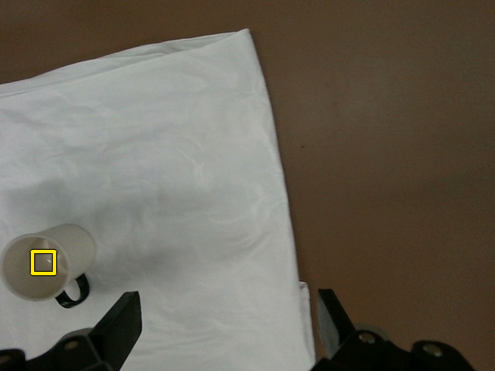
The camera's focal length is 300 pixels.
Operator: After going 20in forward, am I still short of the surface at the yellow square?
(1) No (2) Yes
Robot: (1) No
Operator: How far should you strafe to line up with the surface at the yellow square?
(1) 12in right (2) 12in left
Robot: (2) 12in left
